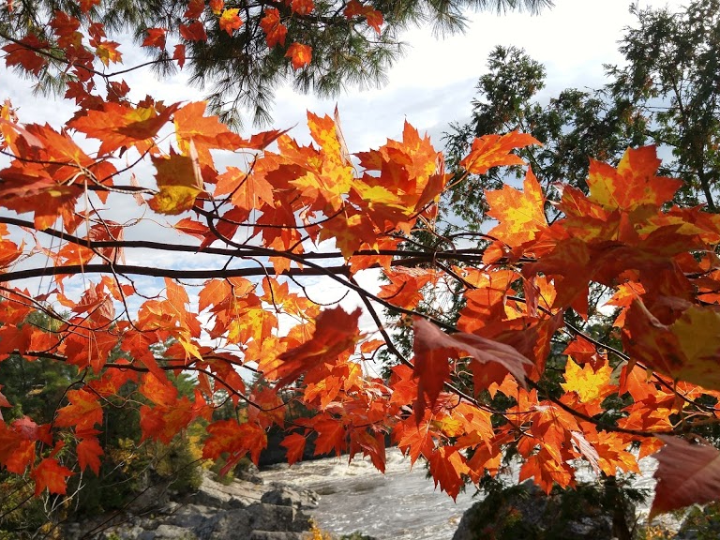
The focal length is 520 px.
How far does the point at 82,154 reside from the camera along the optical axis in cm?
78

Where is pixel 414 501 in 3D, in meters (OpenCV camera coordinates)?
(1.23, 5.16, 11.50)

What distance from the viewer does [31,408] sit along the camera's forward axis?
1578cm

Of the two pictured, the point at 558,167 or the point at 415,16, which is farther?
the point at 558,167

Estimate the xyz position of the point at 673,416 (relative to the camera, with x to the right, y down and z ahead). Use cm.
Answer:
(162, 76, 264)

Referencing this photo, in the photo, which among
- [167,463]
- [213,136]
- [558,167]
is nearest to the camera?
[213,136]

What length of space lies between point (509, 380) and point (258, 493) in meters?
17.6

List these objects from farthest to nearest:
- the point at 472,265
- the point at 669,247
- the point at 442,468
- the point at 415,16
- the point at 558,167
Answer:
1. the point at 558,167
2. the point at 415,16
3. the point at 442,468
4. the point at 472,265
5. the point at 669,247

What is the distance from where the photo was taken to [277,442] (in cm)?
2464

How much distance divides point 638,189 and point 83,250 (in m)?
1.24

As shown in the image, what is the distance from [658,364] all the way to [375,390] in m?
1.10

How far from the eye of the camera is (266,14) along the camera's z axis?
3.52 meters

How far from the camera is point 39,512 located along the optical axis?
6281mm

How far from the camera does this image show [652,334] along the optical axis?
0.58m

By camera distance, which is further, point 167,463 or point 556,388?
point 167,463

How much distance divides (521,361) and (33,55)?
2826mm

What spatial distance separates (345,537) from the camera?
699 centimetres

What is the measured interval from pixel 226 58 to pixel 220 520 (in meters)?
8.64

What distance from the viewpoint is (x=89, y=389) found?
61.9 inches

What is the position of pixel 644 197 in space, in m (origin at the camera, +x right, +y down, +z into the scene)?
(0.44, -0.11, 0.80)

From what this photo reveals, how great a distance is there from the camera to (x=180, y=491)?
15127 mm

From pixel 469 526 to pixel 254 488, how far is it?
558 inches

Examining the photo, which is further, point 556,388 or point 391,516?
point 391,516
